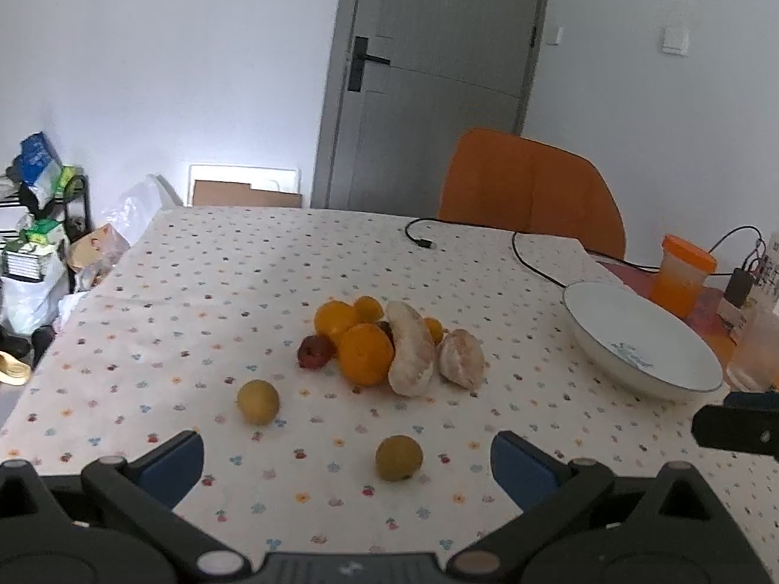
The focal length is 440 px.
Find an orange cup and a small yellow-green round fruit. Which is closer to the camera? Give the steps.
Orange cup: at (686, 265), depth ≈ 51.2 cm
Small yellow-green round fruit: at (257, 398), depth ≈ 26.0 cm
Comparison: 26.0 < 51.2
Answer: small yellow-green round fruit
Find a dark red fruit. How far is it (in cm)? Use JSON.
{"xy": [316, 350], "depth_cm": 31.3}
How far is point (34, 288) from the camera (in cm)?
131.4
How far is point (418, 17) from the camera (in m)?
1.43
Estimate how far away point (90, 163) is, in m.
1.55
